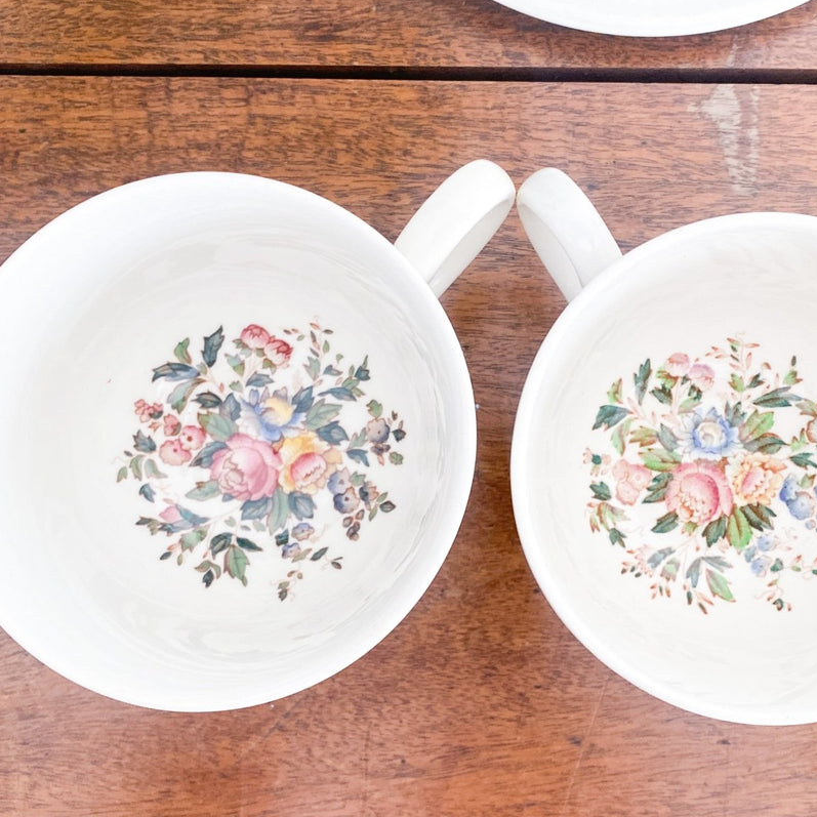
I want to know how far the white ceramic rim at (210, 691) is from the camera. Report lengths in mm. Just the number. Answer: 225
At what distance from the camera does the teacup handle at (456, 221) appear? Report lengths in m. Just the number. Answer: 0.224
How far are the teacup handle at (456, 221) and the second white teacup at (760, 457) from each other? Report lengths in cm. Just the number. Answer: 8.6
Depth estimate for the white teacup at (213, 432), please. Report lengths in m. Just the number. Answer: 0.269
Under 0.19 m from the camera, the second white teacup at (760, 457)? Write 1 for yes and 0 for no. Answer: 0
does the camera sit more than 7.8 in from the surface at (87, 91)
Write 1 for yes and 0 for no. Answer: 1
